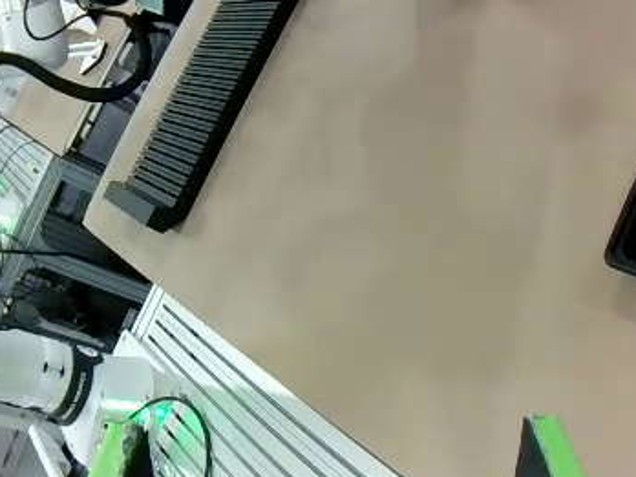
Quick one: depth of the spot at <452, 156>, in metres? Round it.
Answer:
0.58 metres
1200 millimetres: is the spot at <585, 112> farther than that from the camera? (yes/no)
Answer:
no
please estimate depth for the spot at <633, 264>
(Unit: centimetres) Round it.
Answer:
40 centimetres
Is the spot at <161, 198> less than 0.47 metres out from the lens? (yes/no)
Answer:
no
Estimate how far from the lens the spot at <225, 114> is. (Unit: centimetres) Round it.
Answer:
85 centimetres
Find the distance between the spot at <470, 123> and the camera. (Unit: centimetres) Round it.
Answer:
57 centimetres
